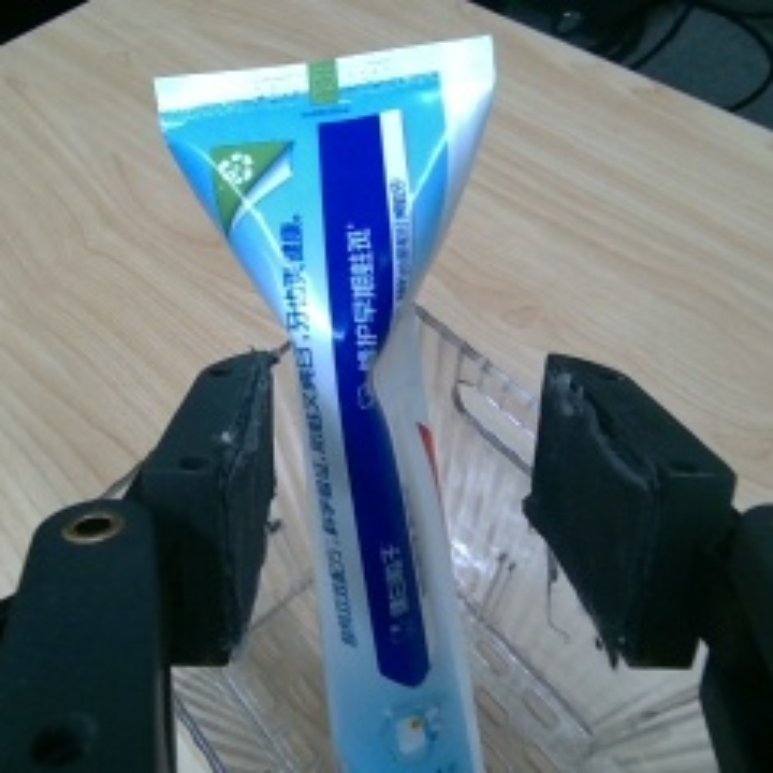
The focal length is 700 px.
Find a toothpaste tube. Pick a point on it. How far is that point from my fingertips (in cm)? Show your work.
Where the fingertips would meet: at (404, 440), depth ≈ 11.2 cm
Toothpaste tube: at (323, 146), depth ≈ 11.5 cm
Forward = object depth − fingertip depth = 11.5 − 11.2 = 0.3 cm
Right of the fingertips ≈ -1.3 cm
Down from the fingertips ≈ -4.8 cm
Total distance = √(forward² + right² + down²) = √(0.3² + (-1.3)² + (-4.8)²) = 5.0 cm
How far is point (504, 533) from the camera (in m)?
0.178
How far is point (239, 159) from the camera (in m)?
0.116
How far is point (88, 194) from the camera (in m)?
0.355
